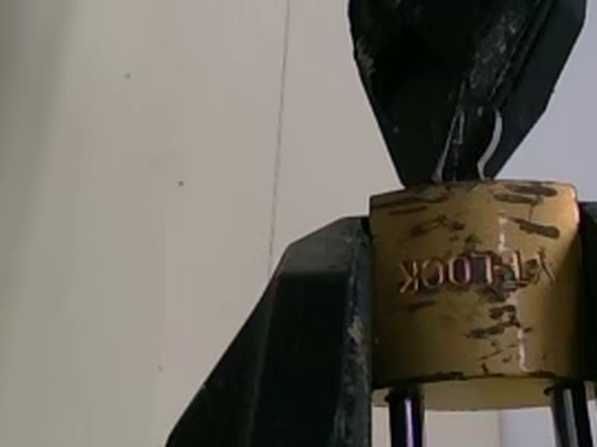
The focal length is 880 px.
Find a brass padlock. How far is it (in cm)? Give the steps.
Pixel: (476, 257)
Opposite edges: (475, 184), (481, 408)
Apparent size = sqrt((481 - 475)^2 + (408 - 184)^2) = 224 px
Actual size ≈ 2.4 cm
Distance = focal length * actual size / apparent size = 880 * 2.4 / 224 = 9.4 cm
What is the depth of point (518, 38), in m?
0.107
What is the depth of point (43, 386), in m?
0.217
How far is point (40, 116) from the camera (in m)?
0.239
